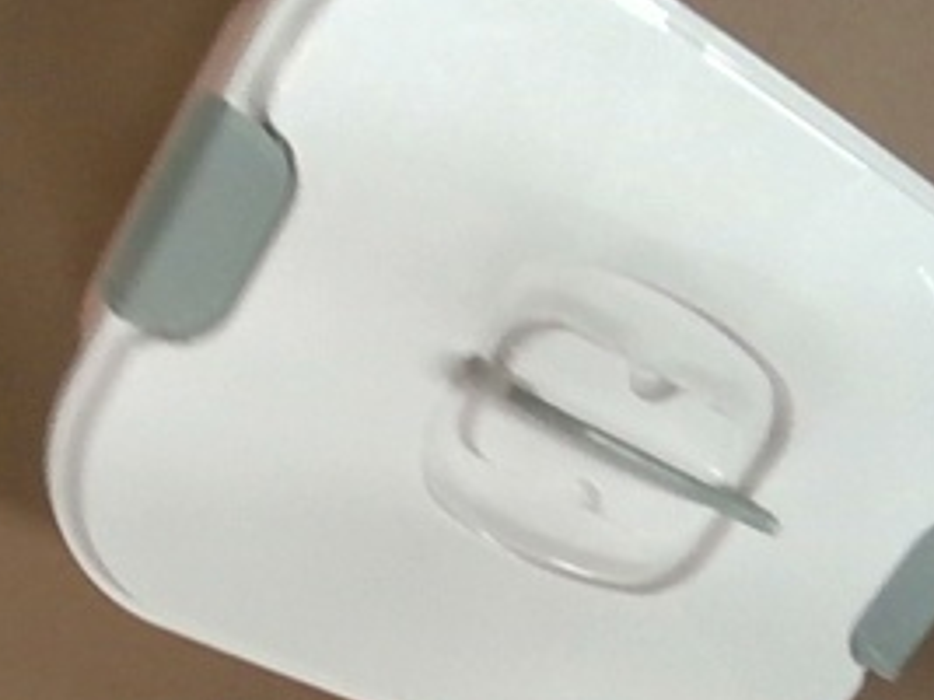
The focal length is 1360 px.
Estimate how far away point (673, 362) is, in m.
0.435
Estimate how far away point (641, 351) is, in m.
0.430
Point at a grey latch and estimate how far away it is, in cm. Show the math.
Position in the image: (204, 218)
Edge pixels: (141, 328), (257, 124)
Apparent size = √((257 - 141)² + (328 - 124)²) = 235 px
True size ≈ 6.4 cm
Depth = focal length × true size / apparent size = 1360 × 6.4 / 235 = 37.0 cm
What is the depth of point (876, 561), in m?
0.492
